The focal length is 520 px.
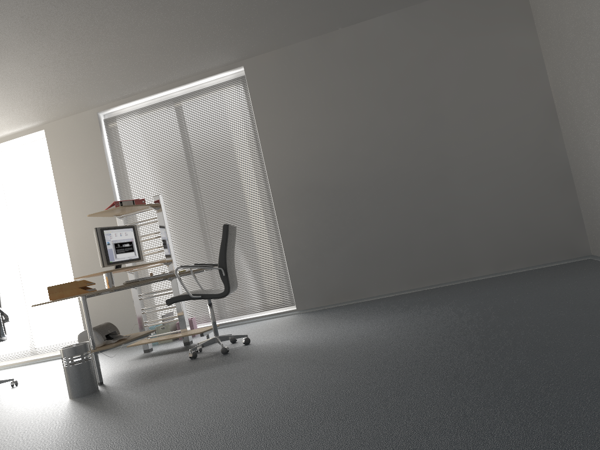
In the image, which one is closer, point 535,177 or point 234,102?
point 535,177

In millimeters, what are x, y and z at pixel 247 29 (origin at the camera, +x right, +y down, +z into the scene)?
(-531, -1977, 5257)

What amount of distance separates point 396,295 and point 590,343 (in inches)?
127

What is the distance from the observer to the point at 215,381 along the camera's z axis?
10.9 ft

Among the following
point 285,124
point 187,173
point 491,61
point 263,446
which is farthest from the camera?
point 187,173

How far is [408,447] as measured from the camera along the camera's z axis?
1.69 metres

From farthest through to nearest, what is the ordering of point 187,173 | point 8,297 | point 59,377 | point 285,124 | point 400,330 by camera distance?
point 8,297
point 187,173
point 285,124
point 59,377
point 400,330

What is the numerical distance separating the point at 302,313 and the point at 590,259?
2.96m

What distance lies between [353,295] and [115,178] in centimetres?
330

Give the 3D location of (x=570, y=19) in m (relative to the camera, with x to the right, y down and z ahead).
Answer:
(2.20, -1.67, 4.21)

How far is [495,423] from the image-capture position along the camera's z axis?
5.67 ft

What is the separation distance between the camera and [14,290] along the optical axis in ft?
23.2

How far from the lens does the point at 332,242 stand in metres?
5.79

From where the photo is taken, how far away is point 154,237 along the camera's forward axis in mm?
5409

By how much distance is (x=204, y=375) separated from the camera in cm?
357

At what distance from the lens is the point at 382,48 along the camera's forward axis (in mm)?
5638

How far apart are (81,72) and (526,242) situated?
491 cm

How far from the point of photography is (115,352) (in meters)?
6.03

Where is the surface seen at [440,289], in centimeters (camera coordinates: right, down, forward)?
(144, 66, 532)

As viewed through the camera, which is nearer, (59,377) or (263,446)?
(263,446)

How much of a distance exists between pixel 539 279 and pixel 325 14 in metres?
3.29

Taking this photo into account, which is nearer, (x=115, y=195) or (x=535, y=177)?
(x=535, y=177)

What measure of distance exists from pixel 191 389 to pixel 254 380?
426mm
